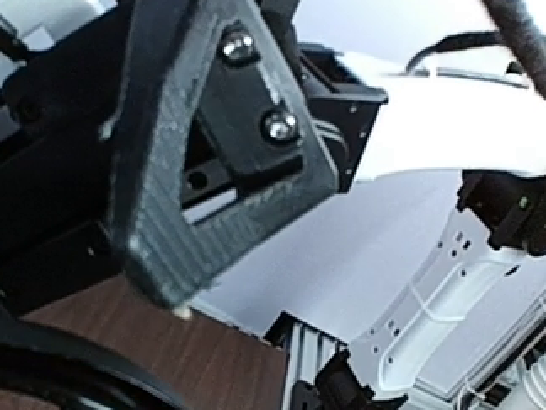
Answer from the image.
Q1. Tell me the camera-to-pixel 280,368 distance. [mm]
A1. 708

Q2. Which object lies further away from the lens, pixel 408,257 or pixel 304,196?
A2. pixel 408,257

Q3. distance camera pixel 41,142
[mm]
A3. 152

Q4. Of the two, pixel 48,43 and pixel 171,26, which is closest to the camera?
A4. pixel 171,26

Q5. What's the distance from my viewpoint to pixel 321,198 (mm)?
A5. 135

